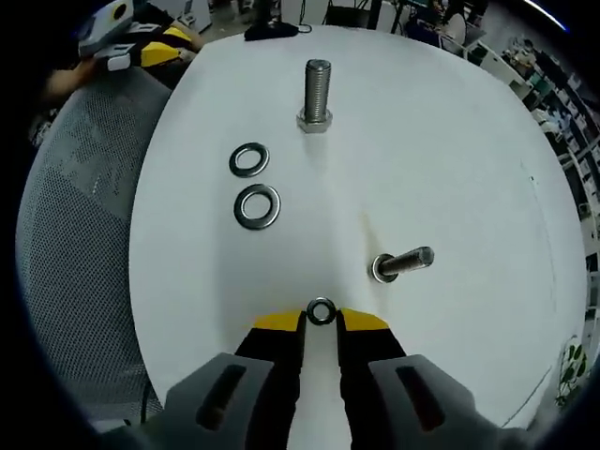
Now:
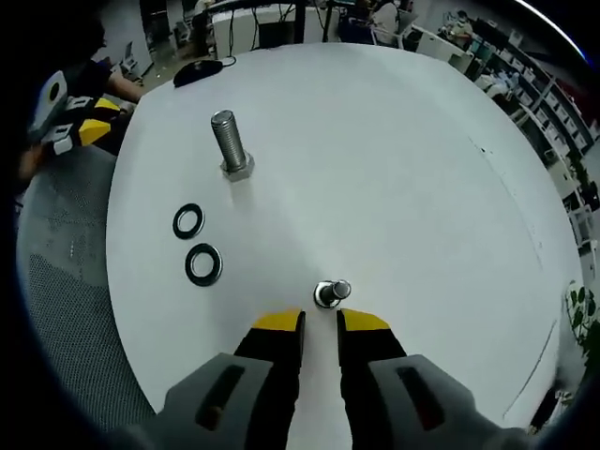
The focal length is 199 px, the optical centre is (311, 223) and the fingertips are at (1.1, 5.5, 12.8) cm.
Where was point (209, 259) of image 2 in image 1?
[265, 202]
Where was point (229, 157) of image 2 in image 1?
[310, 106]
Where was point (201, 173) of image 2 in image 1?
[271, 118]
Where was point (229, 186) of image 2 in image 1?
[302, 135]
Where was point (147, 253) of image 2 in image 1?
[191, 184]
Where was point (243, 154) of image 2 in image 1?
[324, 108]
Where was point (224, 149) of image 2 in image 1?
[309, 96]
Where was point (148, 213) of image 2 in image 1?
[202, 145]
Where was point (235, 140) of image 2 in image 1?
[324, 90]
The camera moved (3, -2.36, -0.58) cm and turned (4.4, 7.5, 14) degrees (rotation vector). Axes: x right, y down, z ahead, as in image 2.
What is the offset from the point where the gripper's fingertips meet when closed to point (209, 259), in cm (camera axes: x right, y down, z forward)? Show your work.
In image 1: (265, 202)
Lens distortion: too large to triangulate
Depth by eye ≈ 14.6 cm
Right of the camera ≈ -8.4 cm
Down from the camera ≈ 2.9 cm
Offset = (right, down, depth) − fingertips = (-8.4, 2.9, 14.6) − (1.1, 5.5, 12.8) = (-9.5, -2.6, 1.8) cm
Between the fingers? no
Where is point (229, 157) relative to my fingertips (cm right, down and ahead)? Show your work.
In image 1: (310, 106)
Lens distortion: too large to triangulate
Depth by eye ≈ 15.5 cm
Right of the camera ≈ -7.2 cm
Down from the camera ≈ -5.7 cm
Offset = (right, down, depth) − fingertips = (-7.2, -5.7, 15.5) − (1.1, 5.5, 12.8) = (-8.3, -11.2, 2.7) cm
Between the fingers? no
